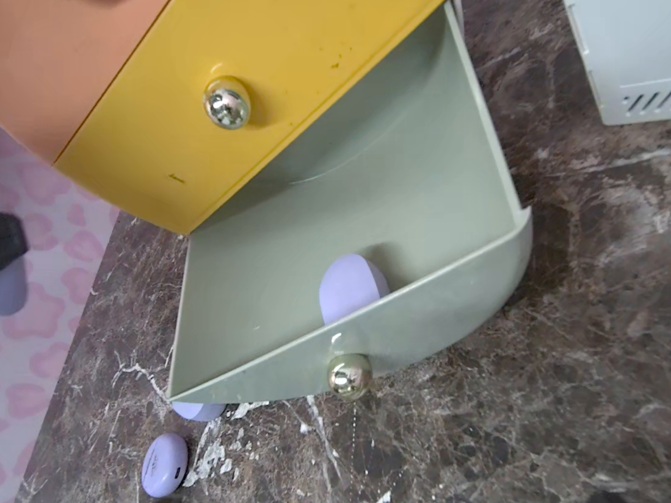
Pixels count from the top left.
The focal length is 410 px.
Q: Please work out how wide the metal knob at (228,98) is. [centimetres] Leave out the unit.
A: 2.2
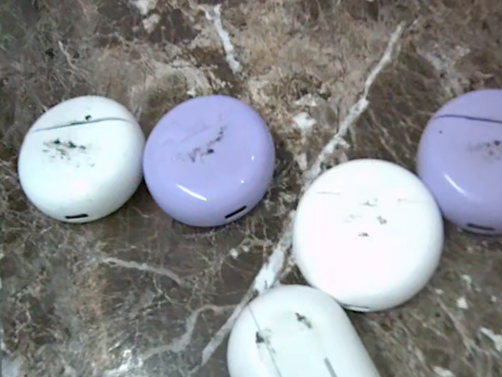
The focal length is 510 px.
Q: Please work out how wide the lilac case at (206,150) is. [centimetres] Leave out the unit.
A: 4.7
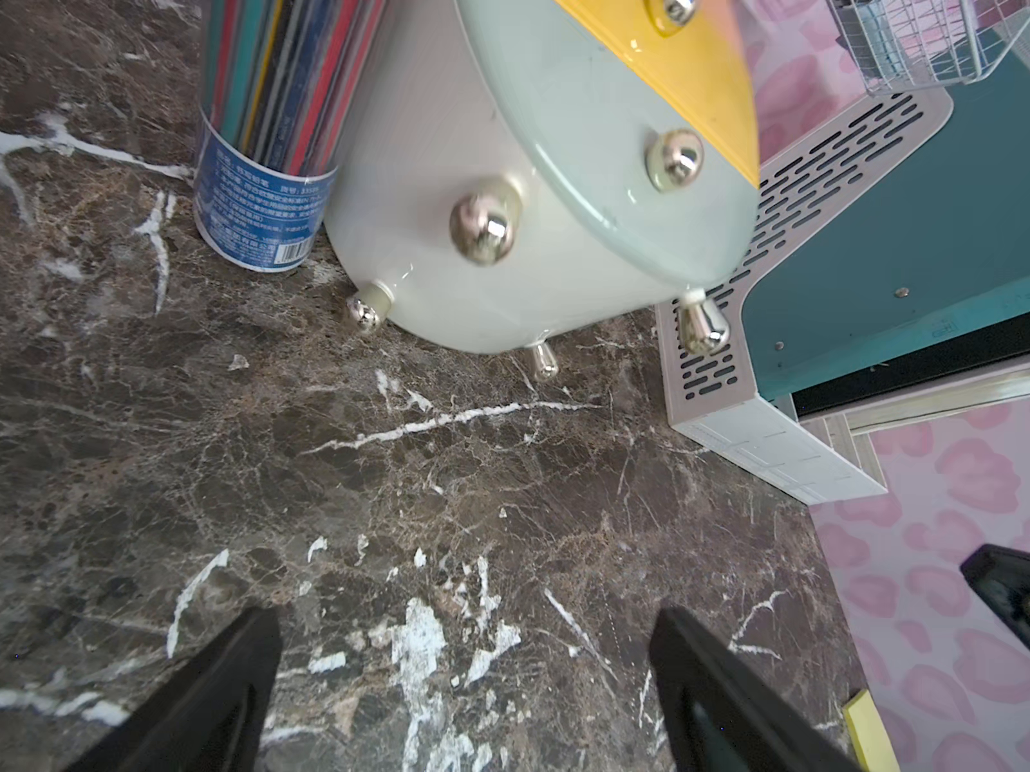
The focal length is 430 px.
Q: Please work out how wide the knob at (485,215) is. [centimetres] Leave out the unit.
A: 3.0
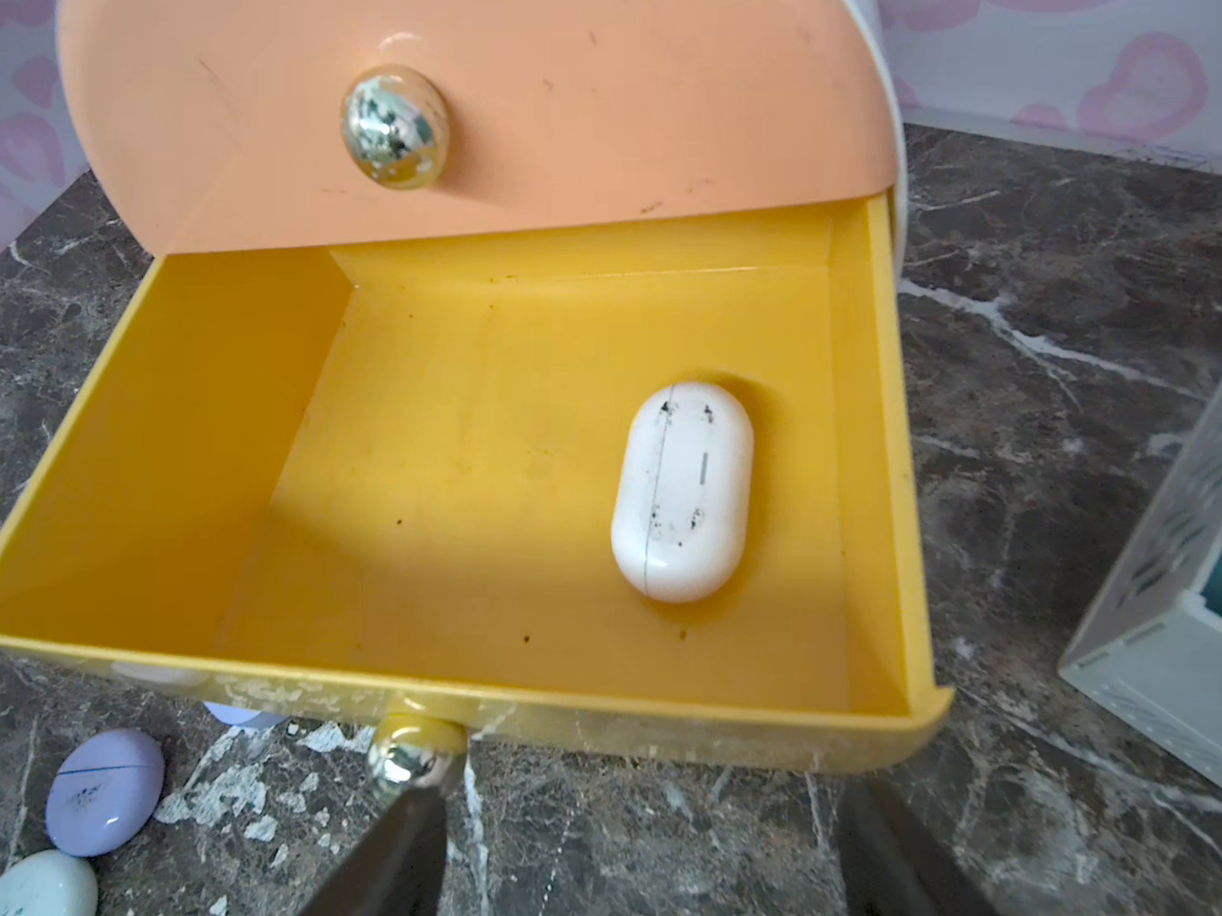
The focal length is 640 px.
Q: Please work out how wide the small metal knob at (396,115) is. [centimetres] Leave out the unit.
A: 2.2
